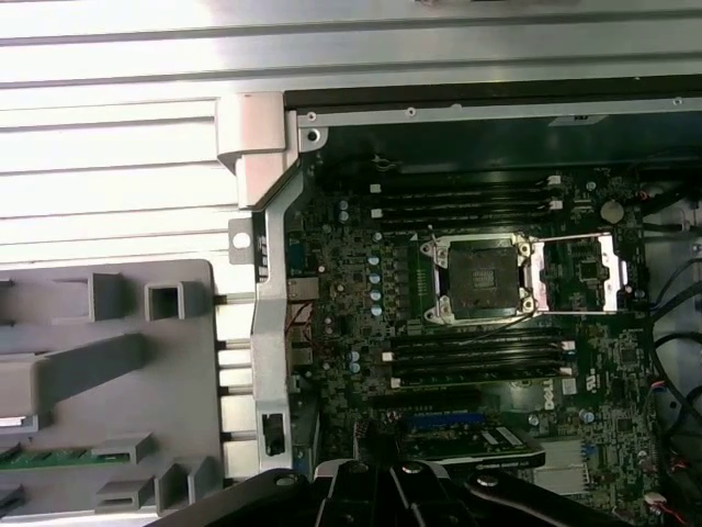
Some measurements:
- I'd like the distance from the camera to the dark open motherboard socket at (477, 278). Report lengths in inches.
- 14 inches
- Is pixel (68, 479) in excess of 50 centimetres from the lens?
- no
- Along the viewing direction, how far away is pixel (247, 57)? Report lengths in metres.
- 0.38 metres
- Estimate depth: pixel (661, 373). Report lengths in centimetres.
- 36 centimetres
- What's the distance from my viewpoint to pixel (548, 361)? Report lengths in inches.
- 14 inches
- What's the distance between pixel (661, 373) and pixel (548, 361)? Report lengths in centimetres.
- 9 centimetres
